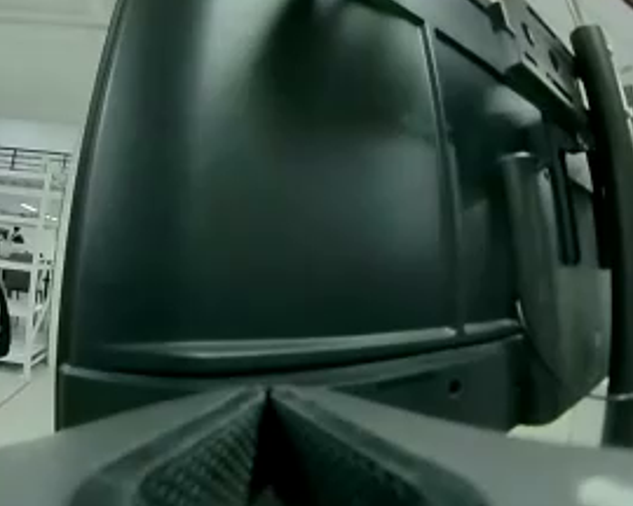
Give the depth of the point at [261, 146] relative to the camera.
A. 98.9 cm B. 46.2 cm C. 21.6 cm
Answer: C.
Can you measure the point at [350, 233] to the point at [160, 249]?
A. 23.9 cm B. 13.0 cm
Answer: B.
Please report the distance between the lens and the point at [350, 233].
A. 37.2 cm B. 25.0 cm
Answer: B.
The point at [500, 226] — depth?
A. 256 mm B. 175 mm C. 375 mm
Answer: C.
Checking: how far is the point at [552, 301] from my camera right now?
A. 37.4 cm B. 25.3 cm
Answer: A.
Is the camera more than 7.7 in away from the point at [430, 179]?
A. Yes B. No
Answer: A.
